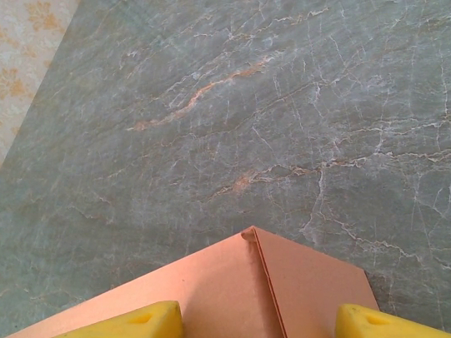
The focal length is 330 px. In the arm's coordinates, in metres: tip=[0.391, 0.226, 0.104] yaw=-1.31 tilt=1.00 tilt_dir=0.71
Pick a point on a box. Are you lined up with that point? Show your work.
Box: pixel (240, 309)
Where the gripper would land if it went straight down: (260, 319)
Offset right in the image ≈ 0.000 m
Offset up in the image ≈ 0.002 m
Image right, in the arm's axes = (cos(yaw), sin(yaw)) = (cos(-1.31), sin(-1.31)) = (0.258, -0.966)
Image up, in the arm's axes = (-sin(yaw), cos(yaw)) = (0.966, 0.258)
Move = offset right × image right + offset up × image up = 0.000 × (0.258, -0.966) + 0.002 × (0.966, 0.258) = (0.002, 0.001) m
New position = tip + move = (0.391, 0.226) + (0.002, 0.001) = (0.393, 0.227) m
Distance to move = √(0.002² + 0.001²) = 0.002 m
Lined up (within 0.02 m)? 0.002 < 0.02, so yes
